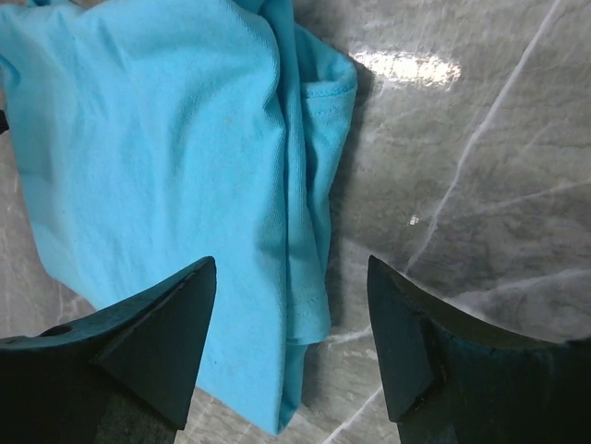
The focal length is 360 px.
the spot at pixel (344, 226) / the spot at pixel (209, 276) distance (mm) = 63
the spot at pixel (251, 346) / the spot at pixel (366, 424) distance (mm) = 75
camera range to the spot at pixel (115, 397) (mm) = 71
